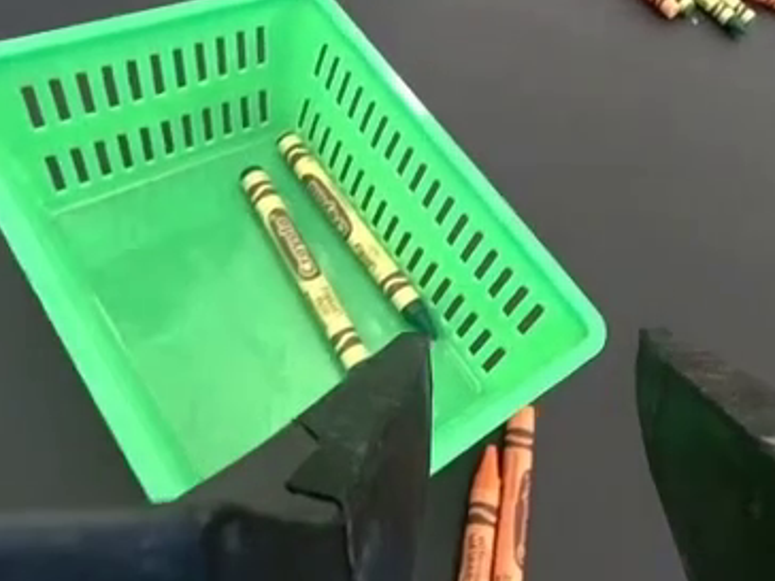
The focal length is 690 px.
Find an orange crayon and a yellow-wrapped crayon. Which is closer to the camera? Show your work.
Orange crayon: pixel (484, 496), depth ~ 20.4 cm
Yellow-wrapped crayon: pixel (390, 277), depth ~ 23.0 cm
Depths: 20.4 < 23.0
Closer to the camera: orange crayon
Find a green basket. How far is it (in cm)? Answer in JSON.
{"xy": [111, 115], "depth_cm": 20.8}
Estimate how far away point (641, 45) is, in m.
0.36
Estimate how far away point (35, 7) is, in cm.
26.1
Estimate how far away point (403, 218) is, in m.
0.23
